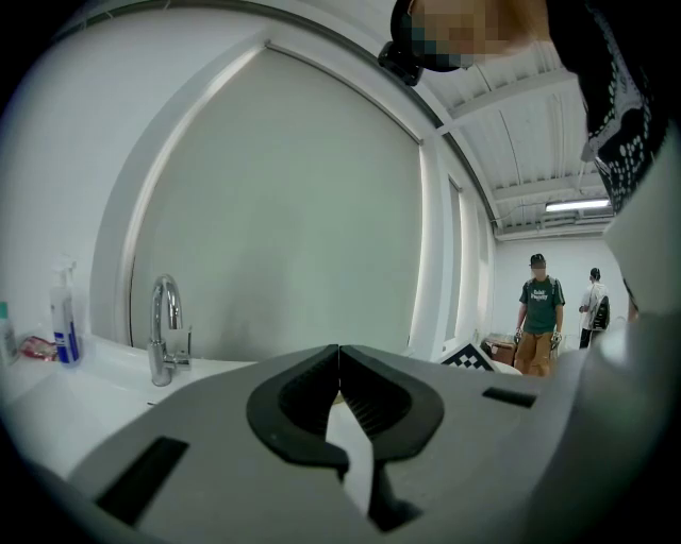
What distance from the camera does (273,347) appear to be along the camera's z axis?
1.965 feet

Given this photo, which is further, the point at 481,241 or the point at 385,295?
the point at 481,241

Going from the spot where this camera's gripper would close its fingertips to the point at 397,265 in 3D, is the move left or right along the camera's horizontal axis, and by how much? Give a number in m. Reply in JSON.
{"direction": "right", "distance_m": 0.370}

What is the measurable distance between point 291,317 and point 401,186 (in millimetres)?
1128

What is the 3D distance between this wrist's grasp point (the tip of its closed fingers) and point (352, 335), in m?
0.773

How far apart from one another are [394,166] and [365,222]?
0.584 m

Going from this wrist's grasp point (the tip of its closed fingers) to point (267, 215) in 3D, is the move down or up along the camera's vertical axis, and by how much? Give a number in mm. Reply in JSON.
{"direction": "up", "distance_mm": 270}

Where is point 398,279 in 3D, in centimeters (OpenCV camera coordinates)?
(38.7, 6.6, 102.3)

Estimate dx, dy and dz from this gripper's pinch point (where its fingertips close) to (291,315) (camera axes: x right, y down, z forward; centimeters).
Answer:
(-21.2, 13.5, 53.2)

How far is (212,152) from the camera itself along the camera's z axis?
43.7cm

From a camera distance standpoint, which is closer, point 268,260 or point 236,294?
point 236,294

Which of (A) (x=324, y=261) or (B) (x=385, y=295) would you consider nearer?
(A) (x=324, y=261)

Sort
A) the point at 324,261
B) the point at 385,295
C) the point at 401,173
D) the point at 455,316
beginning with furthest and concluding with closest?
the point at 455,316 → the point at 401,173 → the point at 385,295 → the point at 324,261

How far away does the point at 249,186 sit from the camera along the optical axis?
536mm

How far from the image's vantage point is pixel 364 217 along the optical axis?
0.862 meters

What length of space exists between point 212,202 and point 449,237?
146.8 cm

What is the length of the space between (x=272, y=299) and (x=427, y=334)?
105.6 centimetres

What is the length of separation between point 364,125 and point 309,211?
81.6 cm

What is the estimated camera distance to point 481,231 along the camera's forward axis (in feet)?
6.728

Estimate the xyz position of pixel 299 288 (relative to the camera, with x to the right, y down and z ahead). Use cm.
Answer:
(-17.0, 7.8, 66.3)

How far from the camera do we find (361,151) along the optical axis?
85.6 cm

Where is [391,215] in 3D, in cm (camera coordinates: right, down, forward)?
(33.3, -35.8, 98.7)

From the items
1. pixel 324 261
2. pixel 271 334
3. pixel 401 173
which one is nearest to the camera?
pixel 271 334

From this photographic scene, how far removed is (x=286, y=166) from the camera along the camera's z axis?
61.6 centimetres

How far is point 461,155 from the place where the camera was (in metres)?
1.459

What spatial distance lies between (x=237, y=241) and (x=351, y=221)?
0.541 m

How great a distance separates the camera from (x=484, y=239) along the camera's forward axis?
202.9 centimetres
